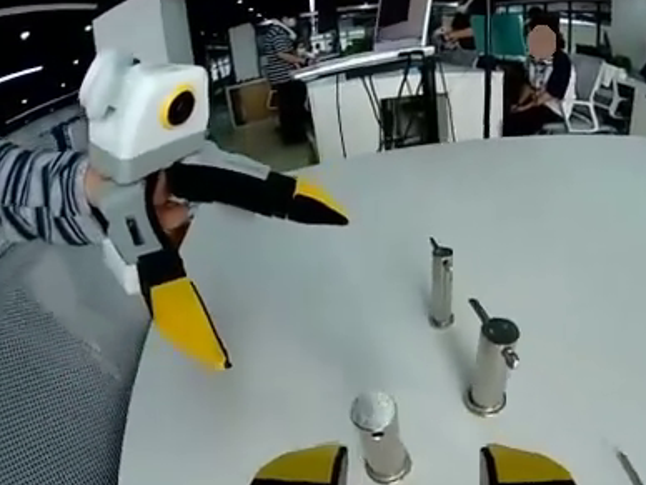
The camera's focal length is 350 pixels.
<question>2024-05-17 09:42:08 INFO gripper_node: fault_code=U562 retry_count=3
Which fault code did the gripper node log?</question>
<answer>The gripper node logged fault code U562.</answer>
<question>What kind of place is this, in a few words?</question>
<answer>An open office or lab</answer>
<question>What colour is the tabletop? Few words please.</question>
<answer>Light grey or off-white</answer>
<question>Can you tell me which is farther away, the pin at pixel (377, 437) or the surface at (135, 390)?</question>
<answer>surface at (135, 390)</answer>
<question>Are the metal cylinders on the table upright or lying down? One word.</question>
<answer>Upright</answer>
